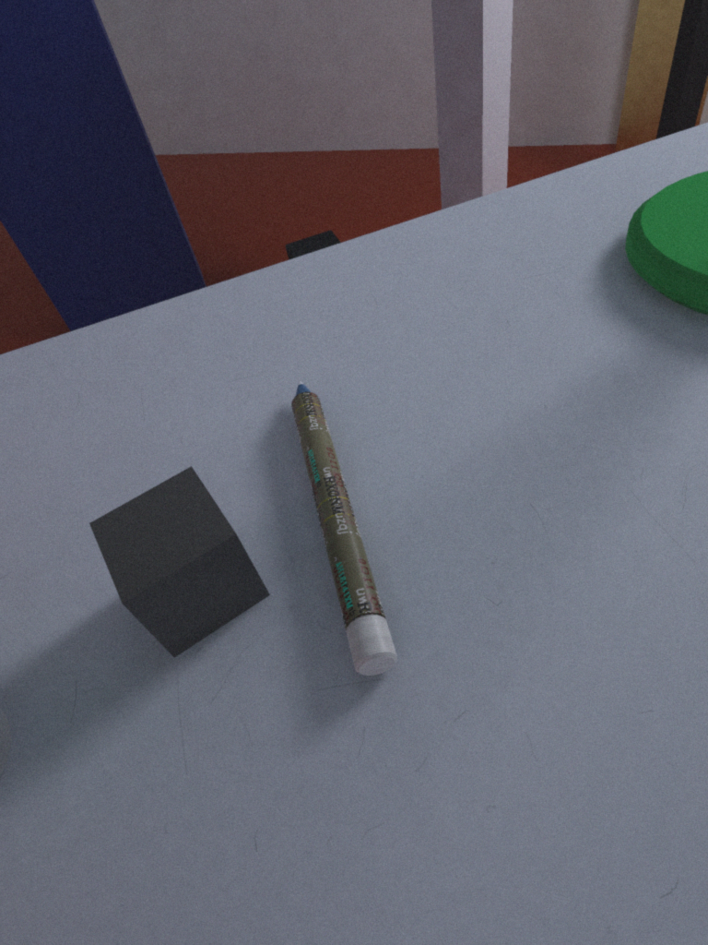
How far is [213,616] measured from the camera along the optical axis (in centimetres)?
18.3

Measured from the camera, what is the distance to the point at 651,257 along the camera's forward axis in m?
0.264

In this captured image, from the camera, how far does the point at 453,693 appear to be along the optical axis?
16.2 centimetres

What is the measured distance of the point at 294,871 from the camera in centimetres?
14.0

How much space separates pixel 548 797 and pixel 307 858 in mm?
63

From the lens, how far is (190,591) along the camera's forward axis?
170 millimetres

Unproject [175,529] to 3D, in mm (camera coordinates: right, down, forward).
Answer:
(-55, 17, 172)

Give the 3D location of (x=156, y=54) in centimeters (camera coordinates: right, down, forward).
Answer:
(-110.7, -233.5, 313.7)

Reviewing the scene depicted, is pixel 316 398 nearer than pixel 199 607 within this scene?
No

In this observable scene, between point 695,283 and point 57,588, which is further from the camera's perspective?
point 695,283

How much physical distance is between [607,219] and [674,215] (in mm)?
49

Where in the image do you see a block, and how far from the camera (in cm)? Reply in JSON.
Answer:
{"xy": [178, 562], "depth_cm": 16.4}

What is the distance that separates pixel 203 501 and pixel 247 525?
0.040 metres

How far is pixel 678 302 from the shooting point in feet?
0.851

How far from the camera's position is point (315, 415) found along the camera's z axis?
23.4 centimetres

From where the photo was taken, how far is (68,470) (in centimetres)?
25.6

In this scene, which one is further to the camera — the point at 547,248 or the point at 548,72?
the point at 548,72

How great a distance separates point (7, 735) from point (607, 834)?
0.173 meters
